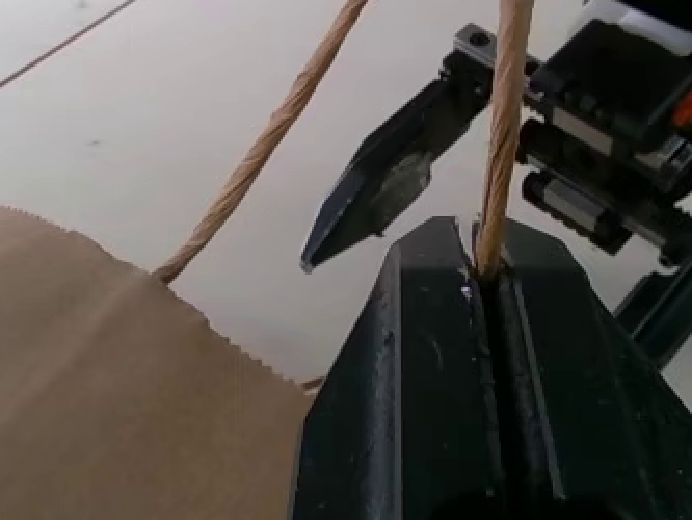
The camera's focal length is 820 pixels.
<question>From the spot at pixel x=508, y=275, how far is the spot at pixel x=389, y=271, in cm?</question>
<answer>1.2 cm</answer>
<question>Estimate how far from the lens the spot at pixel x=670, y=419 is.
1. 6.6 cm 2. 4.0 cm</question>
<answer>1</answer>
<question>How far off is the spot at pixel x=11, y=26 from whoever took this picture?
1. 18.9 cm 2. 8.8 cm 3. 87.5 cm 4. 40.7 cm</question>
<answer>4</answer>
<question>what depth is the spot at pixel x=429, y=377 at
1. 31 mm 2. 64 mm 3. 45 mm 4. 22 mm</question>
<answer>2</answer>
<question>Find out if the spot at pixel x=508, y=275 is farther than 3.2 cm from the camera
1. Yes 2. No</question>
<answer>1</answer>
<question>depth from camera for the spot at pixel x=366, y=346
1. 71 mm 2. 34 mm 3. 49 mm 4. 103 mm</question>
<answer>1</answer>
